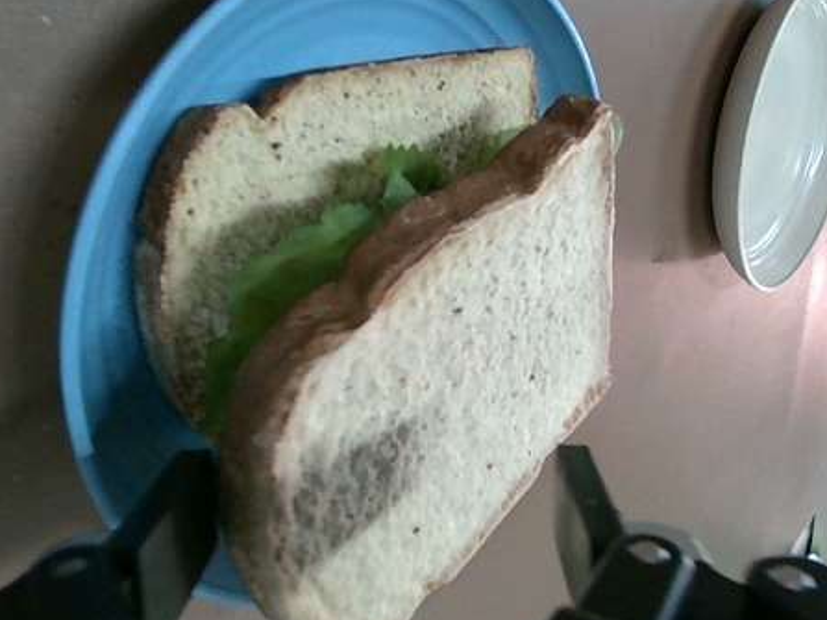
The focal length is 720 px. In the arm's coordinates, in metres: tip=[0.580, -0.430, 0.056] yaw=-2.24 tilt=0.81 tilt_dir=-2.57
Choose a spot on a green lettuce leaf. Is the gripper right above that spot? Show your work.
Green lettuce leaf: pixel (300, 280)
Going straight down, the gripper lands at: (388, 475)
Offset right in the picture ≈ 0.000 m
Offset up in the picture ≈ 0.040 m
Picture right, in the arm's axes = (cos(yaw), sin(yaw)) = (cos(-2.24), sin(-2.24)) = (-0.620, -0.784)
Picture up, in the arm's axes = (-sin(yaw), cos(yaw)) = (0.784, -0.620)
Move = offset right · picture right + offset up · picture up = 0.000 · (-0.620, -0.784) + 0.040 · (0.784, -0.620) = (0.031, -0.025) m
Target = tip + move = (0.580, -0.430) + (0.031, -0.025) = (0.611, -0.455) m
Distance to move = √(0.031² + (-0.025)²) = 0.040 m
Lined up (within 0.02 m)? 0.040 ≥ 0.02, so no
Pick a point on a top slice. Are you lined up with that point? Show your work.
Top slice: pixel (428, 400)
Going straight down, the gripper lands at: (388, 475)
Offset right in the picture ≈ 0.013 m
Offset up in the picture ≈ 0.014 m
Picture right, in the arm's axes = (cos(yaw), sin(yaw)) = (cos(-2.24), sin(-2.24)) = (-0.620, -0.784)
Picture up, in the arm's axes = (-sin(yaw), cos(yaw)) = (0.784, -0.620)
Move = offset right · picture right + offset up · picture up = 0.013 · (-0.620, -0.784) + 0.014 · (0.784, -0.620) = (0.003, -0.019) m
Target = tip + move = (0.580, -0.430) + (0.003, -0.019) = (0.583, -0.449) m
Distance to move = √(0.003² + (-0.019)²) = 0.019 m
Lined up (within 0.02 m)? 0.019 < 0.02, so yes
